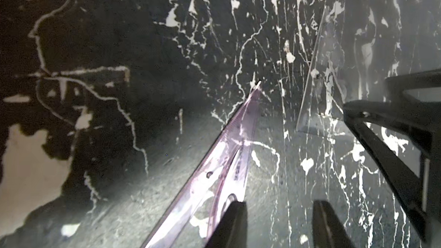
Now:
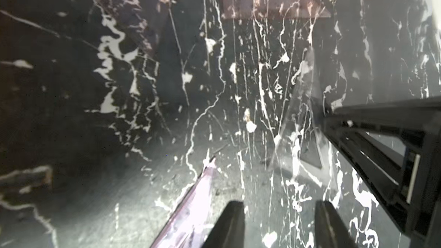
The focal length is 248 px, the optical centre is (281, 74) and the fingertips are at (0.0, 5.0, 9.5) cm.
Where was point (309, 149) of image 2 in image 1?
[341, 86]
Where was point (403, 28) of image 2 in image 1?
out of view
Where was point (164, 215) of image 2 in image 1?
[218, 126]
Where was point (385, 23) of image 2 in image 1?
out of view
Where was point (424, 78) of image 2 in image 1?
out of view
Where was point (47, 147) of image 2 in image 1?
[125, 50]
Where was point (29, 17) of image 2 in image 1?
out of view
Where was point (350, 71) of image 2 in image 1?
[379, 17]
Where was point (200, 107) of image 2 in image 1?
[247, 33]
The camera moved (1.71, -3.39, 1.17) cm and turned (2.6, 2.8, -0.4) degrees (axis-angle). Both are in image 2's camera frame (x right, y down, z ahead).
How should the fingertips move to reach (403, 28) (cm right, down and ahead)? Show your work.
In image 1: out of view, so can't triangulate
Depth by eye ~ 26.3 cm
Right of the camera ~ 13.0 cm
Down from the camera ~ -4.6 cm
From the fingertips = (right, down, depth) - fingertips = (13.0, -4.6, 26.3) - (0.0, 5.0, 9.5) = (13.0, -9.6, 16.8) cm
Is that point where the fingertips would close? no
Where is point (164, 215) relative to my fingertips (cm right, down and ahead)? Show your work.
In image 1: (218, 126)
Lens distortion: small
Corrected for the turn = (218, 126) rotated by (-2.6, -2.8, 0.4) degrees = (204, 138)
Disparity in y = 138 - 215 = -77 px
Pixels from centre = 138 - 74 = 64 px
Depth = (focal length * move down - pixels from centre * move ahead) / disparity = (248 * (-3.39) - 64 * 1.17) / (-77) = (-840.72 - 74.88) / (-77) = -915.6 / (-77) = 11.9 cm
Right of the camera ~ -5.7 cm
Down from the camera ~ 6.3 cm
From the fingertips = (right, down, depth) - fingertips = (-5.7, 6.3, 11.9) - (0.0, 5.0, 9.5) = (-5.7, 1.3, 2.4) cm
Is that point where the fingertips would close? no
